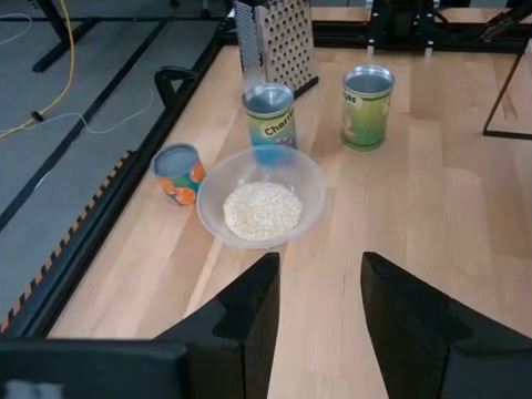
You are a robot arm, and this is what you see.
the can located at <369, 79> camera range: 48 centimeters
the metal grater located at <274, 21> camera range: 51 centimeters
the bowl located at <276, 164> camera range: 49 centimeters
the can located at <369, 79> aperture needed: 6 centimeters
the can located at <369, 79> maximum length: 12 centimeters
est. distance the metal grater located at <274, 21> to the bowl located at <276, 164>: 21 centimeters
